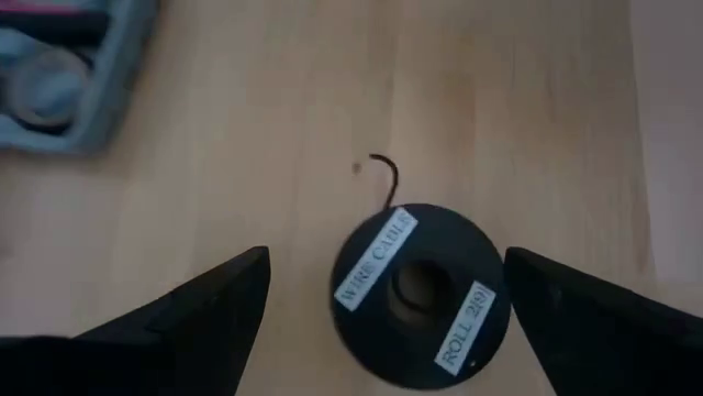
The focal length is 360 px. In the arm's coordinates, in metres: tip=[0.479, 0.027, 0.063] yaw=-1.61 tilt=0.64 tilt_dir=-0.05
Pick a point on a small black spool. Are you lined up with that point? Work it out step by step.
Small black spool: at (423, 296)
Where the gripper would land if lowered vertically: (380, 271)
Error right in the image ~ 0.016 m
Error up in the image ~ -0.009 m
Image right, in the arm's axes = (cos(yaw), sin(yaw)) = (cos(-1.61), sin(-1.61)) = (-0.039, -0.999)
Image up, in the arm's axes = (-sin(yaw), cos(yaw)) = (0.999, -0.039)
Move = error right * image right + error up * image up = 0.016 * (-0.039, -0.999) + (-0.009) * (0.999, -0.039) = (-0.010, -0.016) m
Goal = tip + move = (0.479, 0.027) + (-0.010, -0.016) = (0.469, 0.011) m
Distance to move = sqrt((-0.010)**2 + (-0.016)**2) = 0.019 m
Lined up (within 0.02 m)? 0.019 < 0.02, so yes
